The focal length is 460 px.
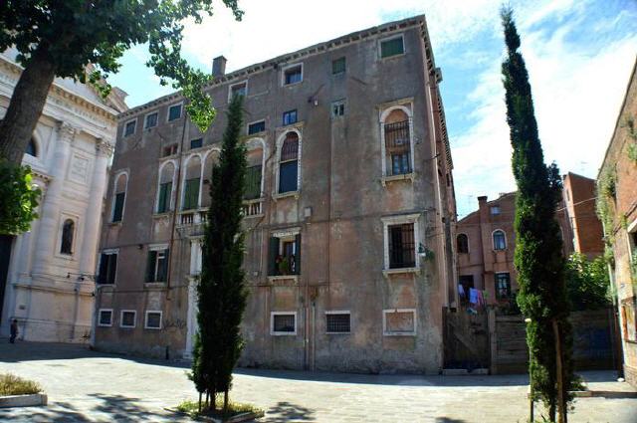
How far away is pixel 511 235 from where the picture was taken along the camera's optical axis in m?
34.3

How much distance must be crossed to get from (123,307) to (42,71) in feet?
51.9

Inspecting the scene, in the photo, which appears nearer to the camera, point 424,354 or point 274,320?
point 424,354

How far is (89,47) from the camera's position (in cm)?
959

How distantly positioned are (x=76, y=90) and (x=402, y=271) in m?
29.0

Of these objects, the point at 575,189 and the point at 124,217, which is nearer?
the point at 124,217

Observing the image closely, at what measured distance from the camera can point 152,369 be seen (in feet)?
52.4

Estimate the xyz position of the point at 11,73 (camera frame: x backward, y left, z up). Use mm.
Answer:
(-29188, 19528, 8799)

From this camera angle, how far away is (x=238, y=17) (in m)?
12.7

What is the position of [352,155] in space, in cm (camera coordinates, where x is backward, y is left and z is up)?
(-1833, -137, 223)

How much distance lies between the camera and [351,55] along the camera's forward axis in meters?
19.6

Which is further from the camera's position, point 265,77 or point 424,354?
point 265,77

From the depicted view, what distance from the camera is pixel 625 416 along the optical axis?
8070 millimetres

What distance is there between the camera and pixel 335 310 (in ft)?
55.8

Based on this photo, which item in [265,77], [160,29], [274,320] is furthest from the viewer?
[265,77]

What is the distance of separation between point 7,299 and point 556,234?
104ft

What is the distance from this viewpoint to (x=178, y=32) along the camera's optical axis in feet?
37.6

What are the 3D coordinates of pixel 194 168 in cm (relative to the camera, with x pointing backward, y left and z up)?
(-2252, 608, 210)

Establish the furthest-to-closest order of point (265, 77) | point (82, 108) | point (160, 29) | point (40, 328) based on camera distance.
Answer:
point (82, 108)
point (40, 328)
point (265, 77)
point (160, 29)

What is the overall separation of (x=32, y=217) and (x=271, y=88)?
48.4 ft

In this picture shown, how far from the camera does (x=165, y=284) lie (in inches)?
831

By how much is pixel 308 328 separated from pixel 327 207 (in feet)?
15.5

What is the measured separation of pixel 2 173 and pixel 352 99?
14073 mm
